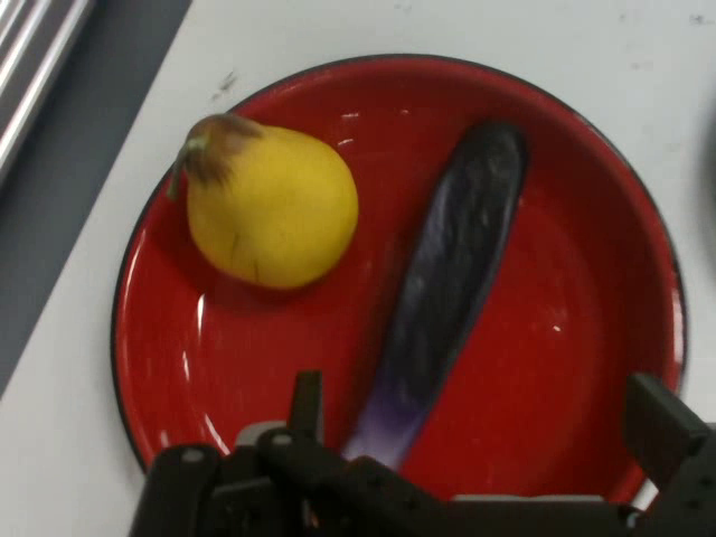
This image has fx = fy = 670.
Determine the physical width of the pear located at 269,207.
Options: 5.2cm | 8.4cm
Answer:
8.4cm
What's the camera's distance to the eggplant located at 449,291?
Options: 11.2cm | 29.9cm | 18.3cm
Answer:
29.9cm
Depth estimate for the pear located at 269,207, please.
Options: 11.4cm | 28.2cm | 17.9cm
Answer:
28.2cm
